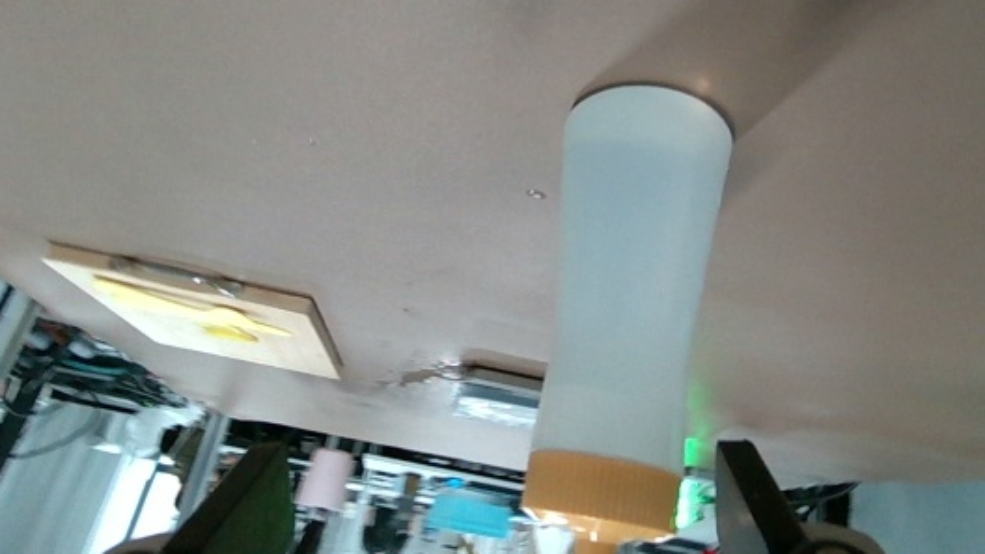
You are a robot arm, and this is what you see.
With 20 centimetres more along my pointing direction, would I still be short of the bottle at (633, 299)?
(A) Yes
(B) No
(B)
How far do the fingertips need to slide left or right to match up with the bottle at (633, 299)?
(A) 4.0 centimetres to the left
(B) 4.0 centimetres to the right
(B)
